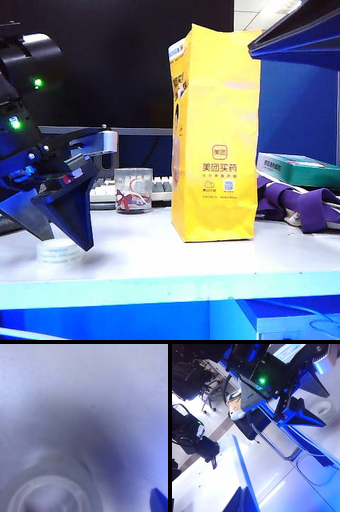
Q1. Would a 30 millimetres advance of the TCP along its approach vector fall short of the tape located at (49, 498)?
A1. nope

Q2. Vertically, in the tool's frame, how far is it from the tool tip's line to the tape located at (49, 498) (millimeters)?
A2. down: 22 millimetres

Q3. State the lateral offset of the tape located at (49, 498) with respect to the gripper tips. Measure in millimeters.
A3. left: 8 millimetres

